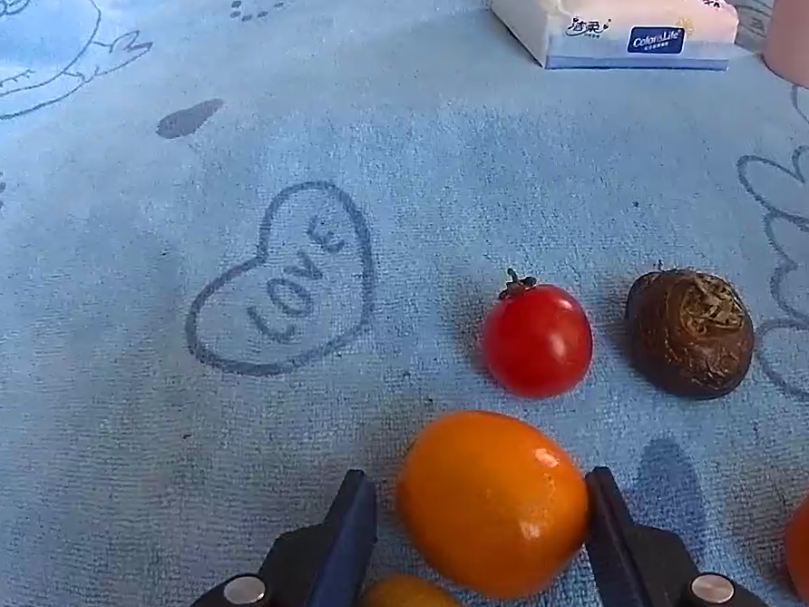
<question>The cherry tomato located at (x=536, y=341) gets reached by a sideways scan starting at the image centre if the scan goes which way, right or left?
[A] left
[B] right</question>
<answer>[B] right</answer>
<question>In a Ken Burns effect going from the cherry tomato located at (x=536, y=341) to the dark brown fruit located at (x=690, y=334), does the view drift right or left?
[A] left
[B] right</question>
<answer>[B] right</answer>
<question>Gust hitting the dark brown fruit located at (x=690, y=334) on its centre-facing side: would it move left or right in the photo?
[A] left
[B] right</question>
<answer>[B] right</answer>
